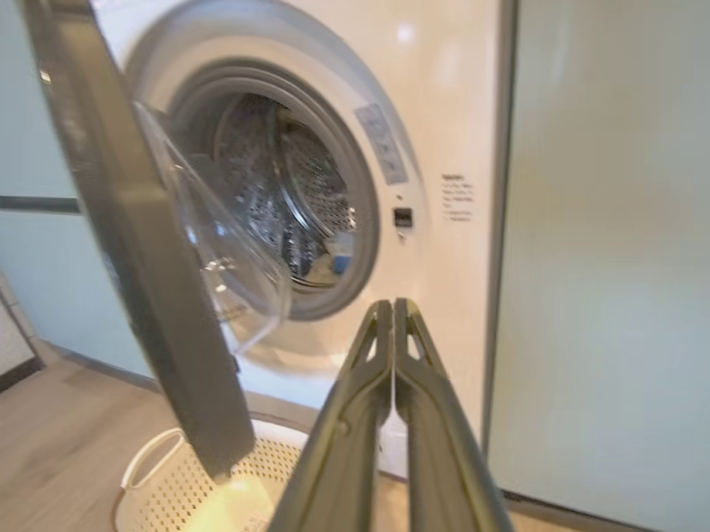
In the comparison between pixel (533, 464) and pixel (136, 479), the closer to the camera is pixel (533, 464).
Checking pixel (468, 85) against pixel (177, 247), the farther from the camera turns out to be pixel (468, 85).
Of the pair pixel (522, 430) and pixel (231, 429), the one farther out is pixel (522, 430).
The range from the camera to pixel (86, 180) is 187 millimetres.
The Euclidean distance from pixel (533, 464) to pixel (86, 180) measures 563 millimetres.
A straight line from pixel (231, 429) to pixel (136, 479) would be 427 millimetres long.
